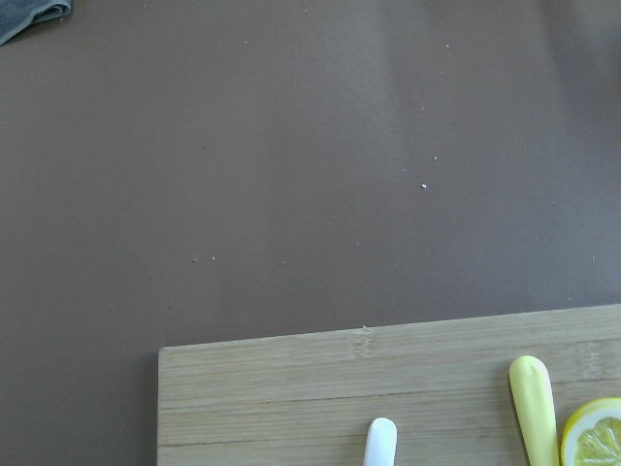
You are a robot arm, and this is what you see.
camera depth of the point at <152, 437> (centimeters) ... 32
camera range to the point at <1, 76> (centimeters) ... 43
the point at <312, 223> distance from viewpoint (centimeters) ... 34
